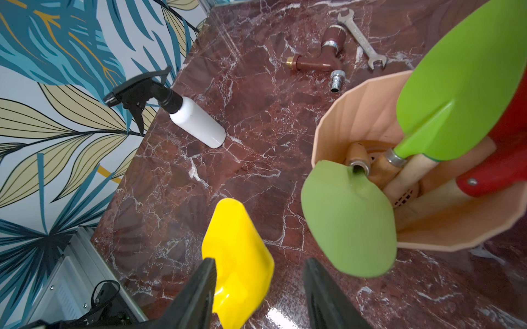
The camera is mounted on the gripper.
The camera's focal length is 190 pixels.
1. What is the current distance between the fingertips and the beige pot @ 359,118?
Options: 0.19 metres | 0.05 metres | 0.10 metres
0.19 metres
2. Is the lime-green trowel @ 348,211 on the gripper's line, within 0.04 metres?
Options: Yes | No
No
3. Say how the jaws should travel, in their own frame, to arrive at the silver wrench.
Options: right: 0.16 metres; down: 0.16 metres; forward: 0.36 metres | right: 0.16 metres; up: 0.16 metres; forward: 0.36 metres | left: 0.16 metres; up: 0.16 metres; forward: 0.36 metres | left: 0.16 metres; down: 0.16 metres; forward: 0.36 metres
right: 0.16 metres; up: 0.16 metres; forward: 0.36 metres
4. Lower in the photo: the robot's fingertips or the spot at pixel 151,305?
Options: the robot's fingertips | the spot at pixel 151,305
the spot at pixel 151,305
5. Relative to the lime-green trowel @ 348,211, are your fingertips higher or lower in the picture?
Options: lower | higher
lower
